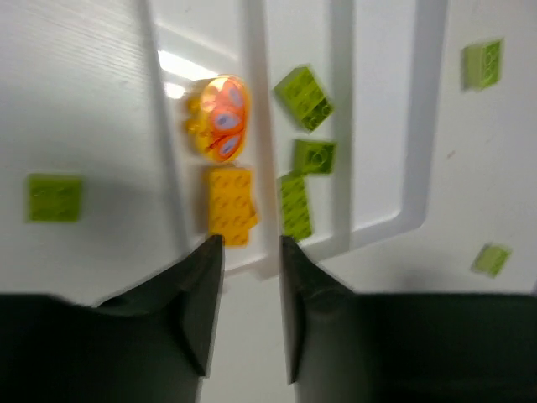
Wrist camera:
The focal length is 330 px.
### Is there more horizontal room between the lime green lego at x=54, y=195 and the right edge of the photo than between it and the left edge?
Yes.

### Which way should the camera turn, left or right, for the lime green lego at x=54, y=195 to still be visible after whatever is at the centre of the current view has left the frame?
Left.

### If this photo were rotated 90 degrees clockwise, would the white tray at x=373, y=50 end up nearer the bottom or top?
Bottom.

